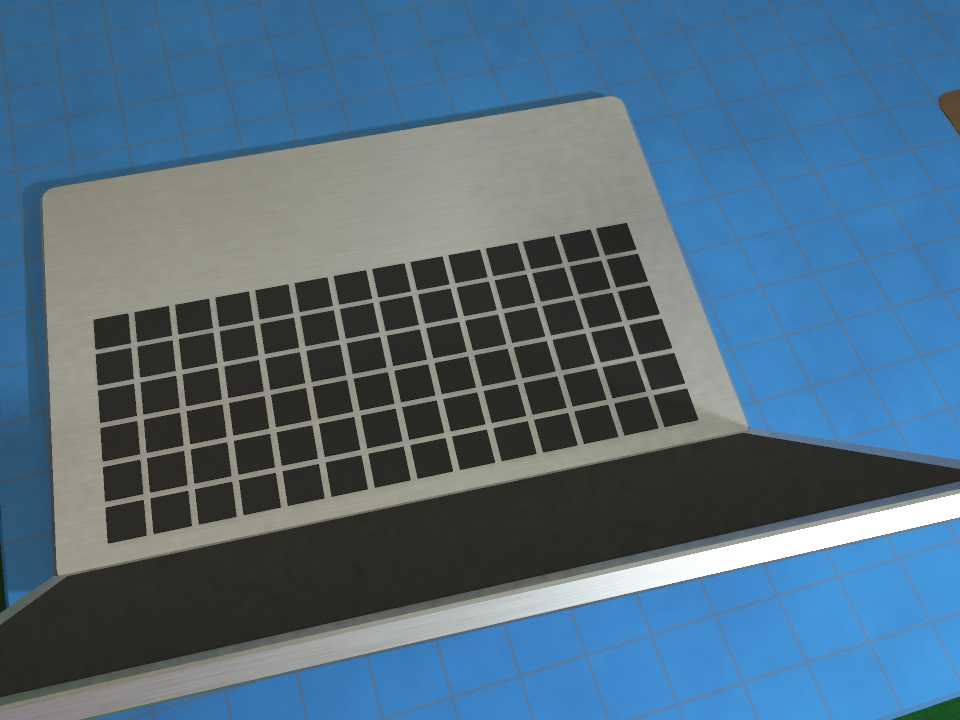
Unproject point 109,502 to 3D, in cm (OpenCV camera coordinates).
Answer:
(-16.0, 6.1, 42.9)

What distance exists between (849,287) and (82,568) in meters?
0.38

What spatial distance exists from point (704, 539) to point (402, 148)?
12.64 inches

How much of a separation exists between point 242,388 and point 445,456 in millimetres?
99

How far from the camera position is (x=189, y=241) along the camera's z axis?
1.615 ft

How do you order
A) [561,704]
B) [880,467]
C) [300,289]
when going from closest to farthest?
1. [880,467]
2. [561,704]
3. [300,289]

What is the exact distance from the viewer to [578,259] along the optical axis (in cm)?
49.1

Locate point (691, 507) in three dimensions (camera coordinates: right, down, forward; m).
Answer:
(0.064, 0.045, 0.302)

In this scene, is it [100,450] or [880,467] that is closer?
[880,467]

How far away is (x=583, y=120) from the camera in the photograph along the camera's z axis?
53.4 centimetres

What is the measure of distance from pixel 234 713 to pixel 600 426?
19.6cm

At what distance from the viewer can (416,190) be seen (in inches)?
20.07

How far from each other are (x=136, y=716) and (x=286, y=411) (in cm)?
13.9

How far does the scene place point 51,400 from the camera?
45.1cm

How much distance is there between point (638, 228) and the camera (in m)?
0.50

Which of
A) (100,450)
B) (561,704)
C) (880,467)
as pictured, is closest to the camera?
(880,467)

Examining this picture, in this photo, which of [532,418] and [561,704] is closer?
[561,704]

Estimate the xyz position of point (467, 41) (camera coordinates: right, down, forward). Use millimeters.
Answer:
(-7, -184, 575)

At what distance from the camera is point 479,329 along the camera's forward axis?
1.548 ft

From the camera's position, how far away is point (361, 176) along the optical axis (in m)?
0.51

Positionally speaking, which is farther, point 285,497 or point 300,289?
point 300,289

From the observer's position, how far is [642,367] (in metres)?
0.47

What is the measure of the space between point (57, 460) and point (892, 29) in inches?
20.18
